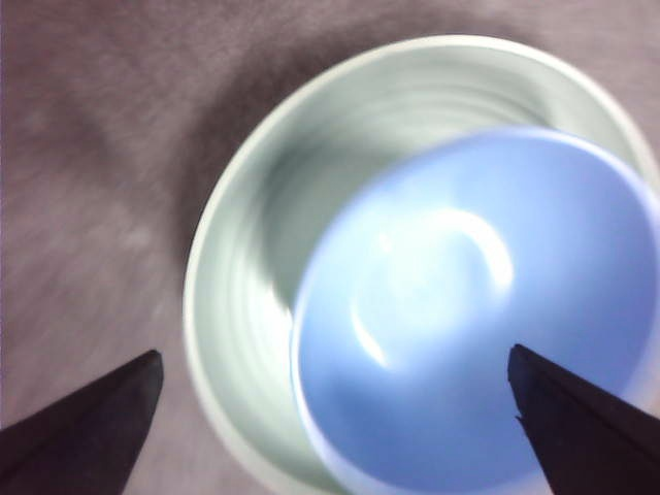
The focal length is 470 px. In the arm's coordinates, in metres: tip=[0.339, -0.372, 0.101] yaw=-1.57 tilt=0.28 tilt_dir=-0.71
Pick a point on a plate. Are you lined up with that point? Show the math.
Plate: at (258, 268)
Going straight down, the gripper lands at: (317, 313)
Error right in the picture ≈ -0.020 m
Error up in the picture ≈ 0.012 m
Picture right, in the arm's axes = (cos(yaw), sin(yaw)) = (cos(-1.57), sin(-1.57)) = (0.001, -1.000)
Picture up, in the arm's axes = (-sin(yaw), cos(yaw)) = (1.000, 0.001)
Move = error right * picture right + error up * picture up = -0.020 * (0.001, -1.000) + 0.012 * (1.000, 0.001) = (0.012, 0.020) m
Goal = tip + move = (0.339, -0.372) + (0.012, 0.020) = (0.351, -0.352) m
Length of the move = sqrt(0.012^2 + 0.020^2) = 0.023 m
Lined up (within 0.02 m)? 0.023 >= 0.02, so no
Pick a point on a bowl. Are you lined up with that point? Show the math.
Bowl: at (464, 330)
Going straight down, the gripper lands at: (317, 313)
Error right in the picture ≈ 0.070 m
Error up in the picture ≈ -0.020 m
Picture right, in the arm's axes = (cos(yaw), sin(yaw)) = (cos(-1.57), sin(-1.57)) = (0.001, -1.000)
Picture up, in the arm's axes = (-sin(yaw), cos(yaw)) = (1.000, 0.001)
Move = error right * picture right + error up * picture up = 0.070 * (0.001, -1.000) + (-0.020) * (1.000, 0.001) = (-0.020, -0.070) m
Goal = tip + move = (0.339, -0.372) + (-0.020, -0.070) = (0.319, -0.442) m
Length of the move = sqrt((-0.020)^2 + (-0.070)^2) = 0.073 m
Lined up (within 0.02 m)? 0.073 >= 0.02, so no
